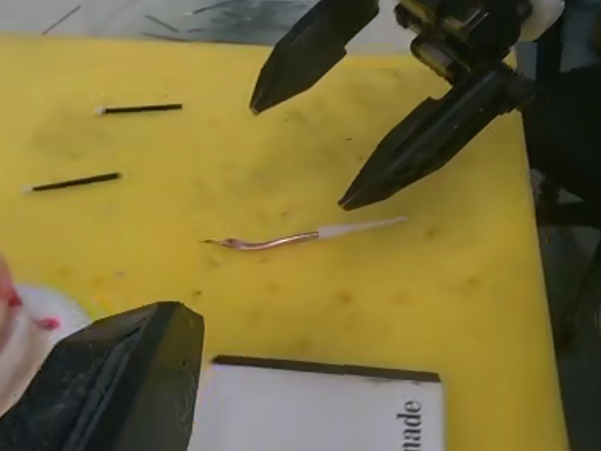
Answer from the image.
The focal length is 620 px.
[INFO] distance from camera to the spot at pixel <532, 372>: 21.4 cm
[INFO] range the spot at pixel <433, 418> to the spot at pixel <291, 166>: 16.8 cm
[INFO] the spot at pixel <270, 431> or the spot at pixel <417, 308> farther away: the spot at pixel <417, 308>
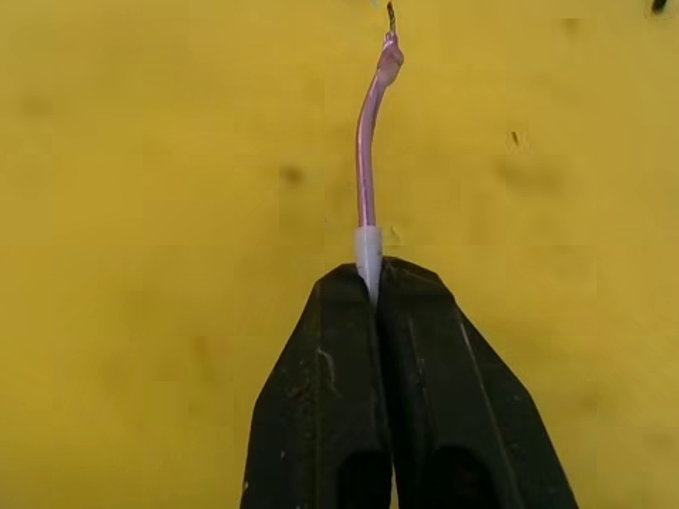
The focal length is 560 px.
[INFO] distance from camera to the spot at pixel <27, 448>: 10.1 cm
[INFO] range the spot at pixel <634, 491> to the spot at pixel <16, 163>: 14.8 cm
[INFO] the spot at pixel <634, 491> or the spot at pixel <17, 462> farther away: the spot at pixel <634, 491>
